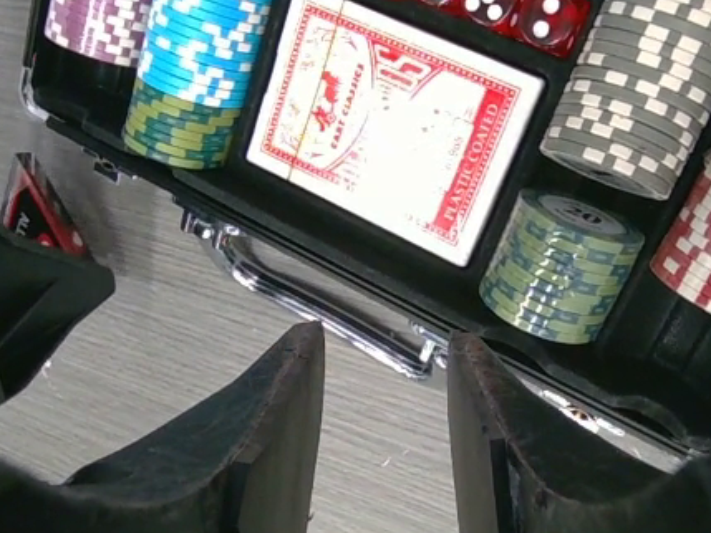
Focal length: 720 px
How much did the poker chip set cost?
Can't tell from the photo.
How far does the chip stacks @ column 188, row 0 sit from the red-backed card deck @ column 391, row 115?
7.5 centimetres.
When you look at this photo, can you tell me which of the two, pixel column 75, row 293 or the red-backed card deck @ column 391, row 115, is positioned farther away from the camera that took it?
Pixel column 75, row 293.
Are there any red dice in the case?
Yes, near the top.
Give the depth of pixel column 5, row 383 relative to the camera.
26.6 centimetres.
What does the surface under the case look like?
It is greyish with fine streaks like wood grain.
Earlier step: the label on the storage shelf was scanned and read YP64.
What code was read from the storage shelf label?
The shelf label read YP64.
